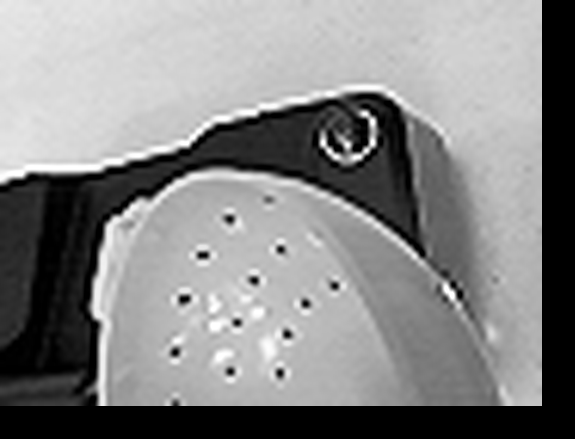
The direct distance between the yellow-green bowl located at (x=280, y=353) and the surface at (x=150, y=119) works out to 86.7 cm.
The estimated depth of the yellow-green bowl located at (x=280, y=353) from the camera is 19.6 cm.
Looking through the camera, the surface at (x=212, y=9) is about 102.5 cm away.
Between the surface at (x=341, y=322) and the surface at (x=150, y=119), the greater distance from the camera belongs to the surface at (x=150, y=119).
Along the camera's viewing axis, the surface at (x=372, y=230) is 16.6 cm out.
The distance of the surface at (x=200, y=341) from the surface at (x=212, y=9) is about 91.2 cm.
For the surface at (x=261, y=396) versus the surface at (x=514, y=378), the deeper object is the surface at (x=514, y=378).
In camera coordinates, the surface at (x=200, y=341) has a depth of 20.6 cm.
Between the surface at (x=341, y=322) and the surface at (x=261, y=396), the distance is 4.1 cm.
